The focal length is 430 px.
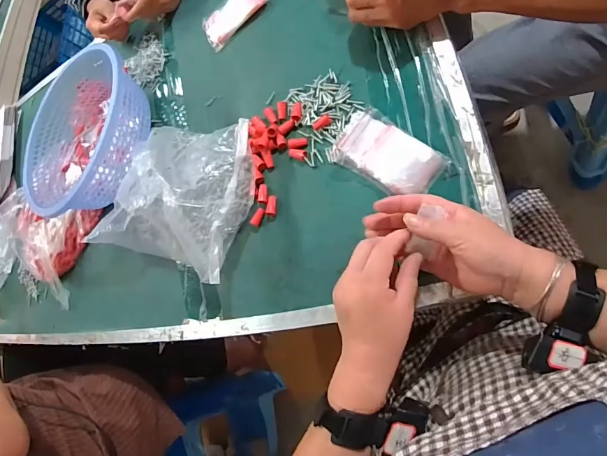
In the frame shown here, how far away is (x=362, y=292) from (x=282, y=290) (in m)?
0.154

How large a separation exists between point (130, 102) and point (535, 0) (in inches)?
22.59

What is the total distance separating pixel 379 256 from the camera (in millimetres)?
365

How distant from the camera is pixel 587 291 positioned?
0.992 ft

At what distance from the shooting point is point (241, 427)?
1.017 meters

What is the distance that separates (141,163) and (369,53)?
30.9cm

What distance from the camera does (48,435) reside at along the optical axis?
585mm

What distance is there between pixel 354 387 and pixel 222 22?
1.728 feet

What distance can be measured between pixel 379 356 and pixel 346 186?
19.3 cm

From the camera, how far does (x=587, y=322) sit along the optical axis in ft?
0.995

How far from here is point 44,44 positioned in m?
1.802

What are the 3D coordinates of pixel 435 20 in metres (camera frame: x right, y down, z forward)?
(0.161, -0.248, 0.456)

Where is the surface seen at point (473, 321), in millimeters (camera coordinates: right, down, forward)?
(223, 128, 528)

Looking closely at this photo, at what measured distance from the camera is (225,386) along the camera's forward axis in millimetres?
1069

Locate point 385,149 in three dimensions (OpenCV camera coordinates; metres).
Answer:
(0.087, -0.082, 0.443)

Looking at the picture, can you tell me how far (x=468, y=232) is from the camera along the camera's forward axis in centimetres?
35.1

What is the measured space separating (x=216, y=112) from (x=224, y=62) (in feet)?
0.261

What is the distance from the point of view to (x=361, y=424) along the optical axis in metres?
0.362
